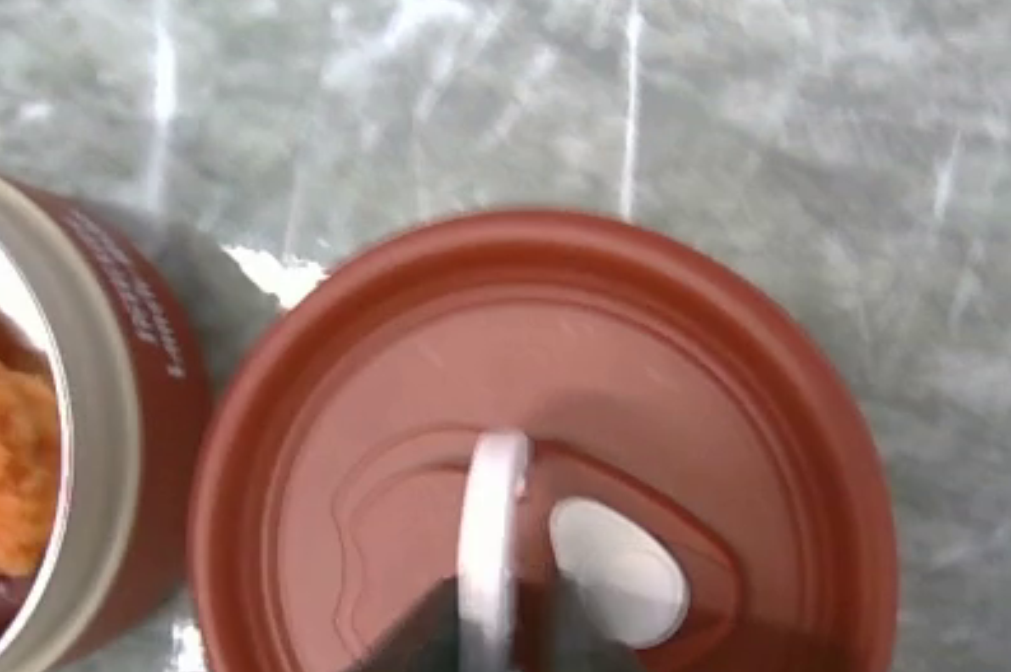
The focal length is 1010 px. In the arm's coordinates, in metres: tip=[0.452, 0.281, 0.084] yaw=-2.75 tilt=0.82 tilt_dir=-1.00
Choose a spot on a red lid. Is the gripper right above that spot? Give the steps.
Red lid: at (673, 403)
Where the gripper would land: (508, 604)
Gap right in the image: about 0.023 m
Gap up in the image: about 0.030 m
Image right, in the arm's axes = (cos(yaw), sin(yaw)) = (cos(-2.75), sin(-2.75)) = (-0.924, -0.382)
Image up, in the arm's axes = (-sin(yaw), cos(yaw)) = (0.382, -0.924)
Move = gap right * image right + gap up * image up = 0.023 * (-0.924, -0.382) + 0.030 * (0.382, -0.924) = (-0.010, -0.037) m
New position = tip + move = (0.452, 0.281) + (-0.010, -0.037) = (0.442, 0.244) m
Length of the move = sqrt((-0.010)^2 + (-0.037)^2) = 0.038 m
Lined up (within 0.02 m)? 0.038 >= 0.02, so no
